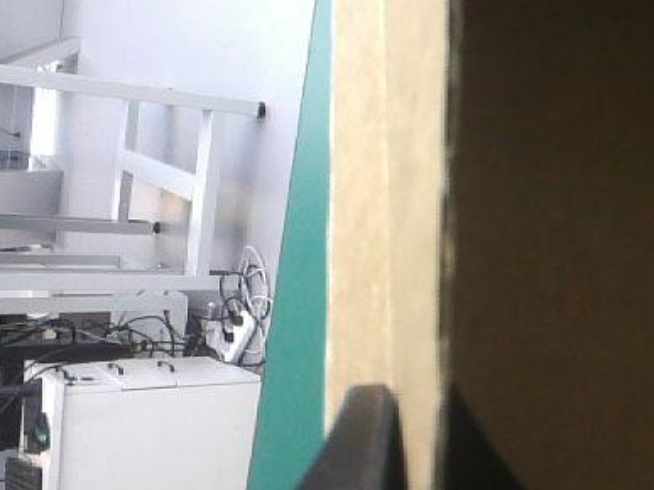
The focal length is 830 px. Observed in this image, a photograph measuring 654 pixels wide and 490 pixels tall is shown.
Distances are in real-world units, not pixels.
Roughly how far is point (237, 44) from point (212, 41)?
200 mm

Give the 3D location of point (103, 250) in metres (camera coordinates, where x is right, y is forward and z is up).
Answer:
(-0.865, 3.362, -0.021)

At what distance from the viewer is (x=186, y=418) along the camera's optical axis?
2.266 metres

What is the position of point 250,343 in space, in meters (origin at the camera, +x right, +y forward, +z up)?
(-0.222, 2.501, -0.291)

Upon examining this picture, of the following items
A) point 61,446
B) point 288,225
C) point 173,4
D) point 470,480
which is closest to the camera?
point 470,480

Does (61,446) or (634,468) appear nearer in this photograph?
(634,468)

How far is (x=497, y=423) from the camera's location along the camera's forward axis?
6.09 inches

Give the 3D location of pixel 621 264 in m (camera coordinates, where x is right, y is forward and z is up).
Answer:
(0.057, 0.160, -0.004)

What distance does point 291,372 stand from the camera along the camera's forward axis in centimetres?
54.5

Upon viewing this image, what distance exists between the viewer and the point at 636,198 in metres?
0.161

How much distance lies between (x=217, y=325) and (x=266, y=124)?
65.8cm

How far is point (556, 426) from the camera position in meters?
0.156

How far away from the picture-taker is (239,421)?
2344 mm

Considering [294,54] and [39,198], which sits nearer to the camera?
[294,54]

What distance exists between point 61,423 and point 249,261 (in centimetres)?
68.9

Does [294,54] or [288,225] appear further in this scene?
[294,54]

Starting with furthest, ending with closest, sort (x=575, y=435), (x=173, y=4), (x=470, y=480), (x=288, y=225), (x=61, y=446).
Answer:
1. (x=173, y=4)
2. (x=61, y=446)
3. (x=288, y=225)
4. (x=575, y=435)
5. (x=470, y=480)

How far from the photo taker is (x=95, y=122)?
146.18 inches

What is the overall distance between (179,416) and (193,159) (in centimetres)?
93.1

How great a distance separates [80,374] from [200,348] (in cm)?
50.6

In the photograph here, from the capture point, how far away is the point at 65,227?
3.208 metres

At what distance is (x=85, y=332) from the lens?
271.1cm

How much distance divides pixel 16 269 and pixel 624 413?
2.467 metres
